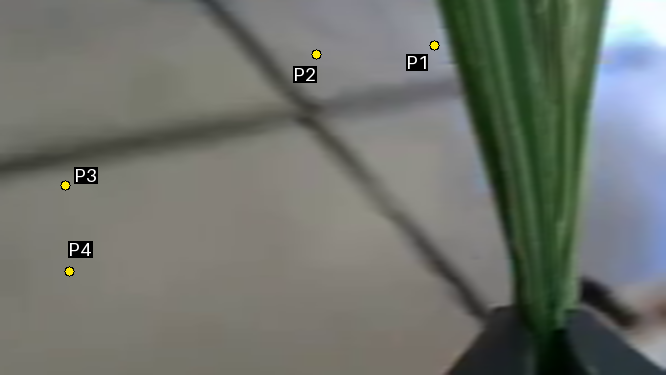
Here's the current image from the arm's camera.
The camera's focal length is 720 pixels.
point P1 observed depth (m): 2.95
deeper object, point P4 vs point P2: point P2
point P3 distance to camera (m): 1.91
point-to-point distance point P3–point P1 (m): 1.59
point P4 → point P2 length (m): 1.27
